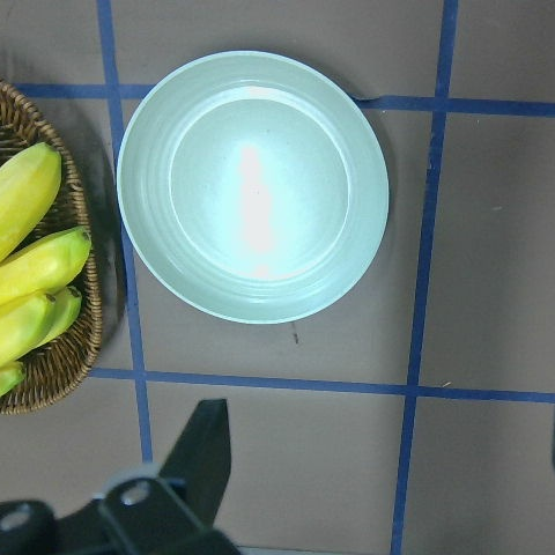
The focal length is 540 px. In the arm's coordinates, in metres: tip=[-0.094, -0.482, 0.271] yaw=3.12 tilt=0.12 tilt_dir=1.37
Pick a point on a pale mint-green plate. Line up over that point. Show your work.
Pale mint-green plate: pixel (253, 182)
Spot straight below the gripper: (381, 220)
Gap right in the picture ≈ -0.095 m
Gap up in the picture ≈ 0.027 m
Picture right, in the arm's axes = (cos(yaw), sin(yaw)) = (cos(3.12), sin(3.12)) = (-1.000, 0.022)
Picture up, in the arm's axes = (-sin(yaw), cos(yaw)) = (-0.022, -1.000)
Move = gap right * picture right + gap up * picture up = -0.095 * (-1.000, 0.022) + 0.027 * (-0.022, -1.000) = (0.094, -0.029) m
Target = tip + move = (-0.094, -0.482) + (0.094, -0.029) = (0.000, -0.511) m
Length of the move = sqrt(0.094^2 + (-0.029)^2) = 0.098 m
Lined up before moving (within 0.02 m)? 0.098 >= 0.02, so no
